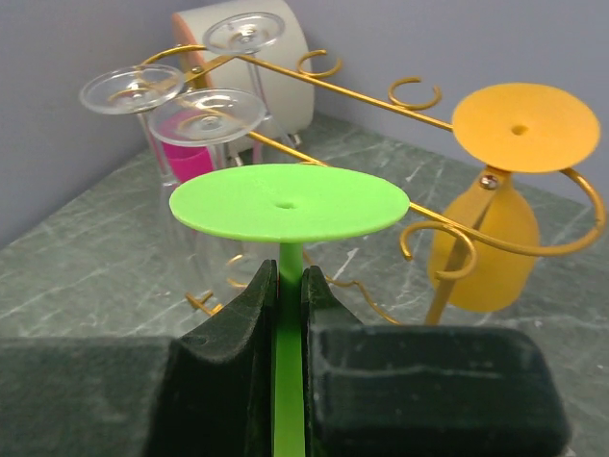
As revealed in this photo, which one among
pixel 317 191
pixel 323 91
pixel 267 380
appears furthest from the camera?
pixel 323 91

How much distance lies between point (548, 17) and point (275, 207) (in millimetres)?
542

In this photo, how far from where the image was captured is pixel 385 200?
5.05 inches

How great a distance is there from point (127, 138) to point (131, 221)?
224 mm

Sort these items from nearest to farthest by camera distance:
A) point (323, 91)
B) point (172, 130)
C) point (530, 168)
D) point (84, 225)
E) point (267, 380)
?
point (267, 380)
point (530, 168)
point (172, 130)
point (84, 225)
point (323, 91)

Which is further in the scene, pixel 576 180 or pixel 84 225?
pixel 84 225

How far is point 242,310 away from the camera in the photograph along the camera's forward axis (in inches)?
3.78

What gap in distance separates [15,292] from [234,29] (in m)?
0.535

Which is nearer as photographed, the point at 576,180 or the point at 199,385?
the point at 199,385

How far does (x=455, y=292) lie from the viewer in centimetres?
30.7

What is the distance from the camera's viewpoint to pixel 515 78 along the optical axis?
0.546 meters

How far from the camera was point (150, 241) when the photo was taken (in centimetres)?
62.5

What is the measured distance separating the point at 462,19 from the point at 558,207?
332 mm

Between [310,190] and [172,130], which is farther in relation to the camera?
[172,130]

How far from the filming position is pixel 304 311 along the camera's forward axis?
10.6cm

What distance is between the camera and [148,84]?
271mm

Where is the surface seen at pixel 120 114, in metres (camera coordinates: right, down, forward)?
(-0.118, -0.074, 0.243)

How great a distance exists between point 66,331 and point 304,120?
503 mm

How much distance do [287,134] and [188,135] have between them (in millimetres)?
513

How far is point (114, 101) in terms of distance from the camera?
255 millimetres

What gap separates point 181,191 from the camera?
12.6 centimetres

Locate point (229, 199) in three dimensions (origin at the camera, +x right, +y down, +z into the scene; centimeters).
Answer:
(-2.5, -1.0, 12.7)

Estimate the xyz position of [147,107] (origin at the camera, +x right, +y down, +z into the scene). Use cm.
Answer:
(-10.3, -7.9, 24.7)
